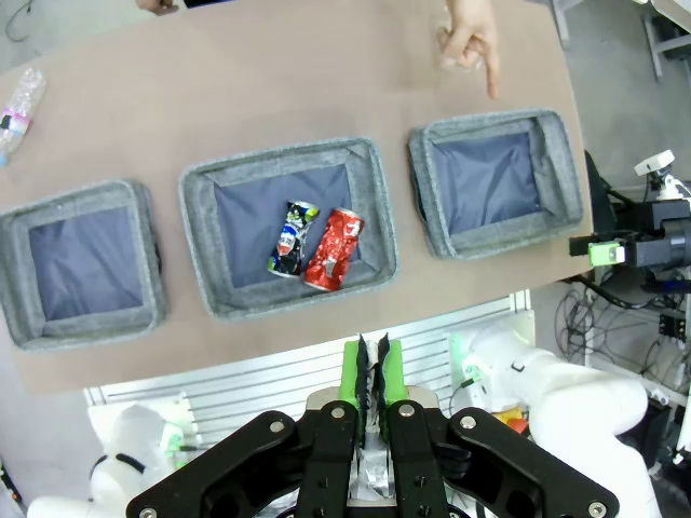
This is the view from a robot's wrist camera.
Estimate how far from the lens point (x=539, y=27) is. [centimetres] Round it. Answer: 66
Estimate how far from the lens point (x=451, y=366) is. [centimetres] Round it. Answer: 85
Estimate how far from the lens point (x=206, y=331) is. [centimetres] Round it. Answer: 60
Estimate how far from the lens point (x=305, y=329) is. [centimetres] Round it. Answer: 63
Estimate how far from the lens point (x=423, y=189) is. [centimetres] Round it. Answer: 60
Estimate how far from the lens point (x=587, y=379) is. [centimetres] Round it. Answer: 56
